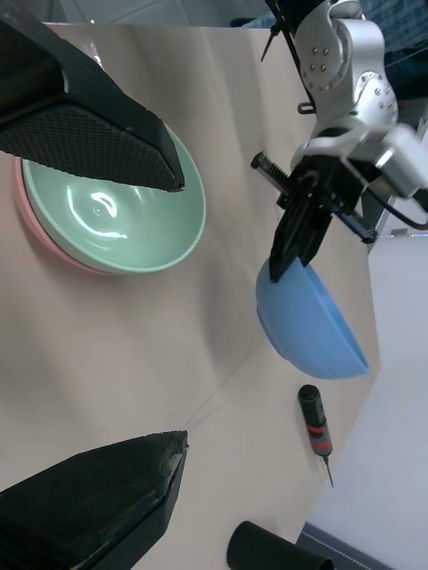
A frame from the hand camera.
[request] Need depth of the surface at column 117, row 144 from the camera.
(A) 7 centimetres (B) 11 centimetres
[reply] A
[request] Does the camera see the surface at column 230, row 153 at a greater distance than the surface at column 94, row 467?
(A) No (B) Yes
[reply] B
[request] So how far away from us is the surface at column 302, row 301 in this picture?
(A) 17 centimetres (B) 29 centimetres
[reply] B
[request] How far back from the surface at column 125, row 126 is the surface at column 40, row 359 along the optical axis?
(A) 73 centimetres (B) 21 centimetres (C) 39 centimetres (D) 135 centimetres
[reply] B
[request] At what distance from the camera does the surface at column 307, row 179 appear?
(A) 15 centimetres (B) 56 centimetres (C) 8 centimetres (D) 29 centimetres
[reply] D
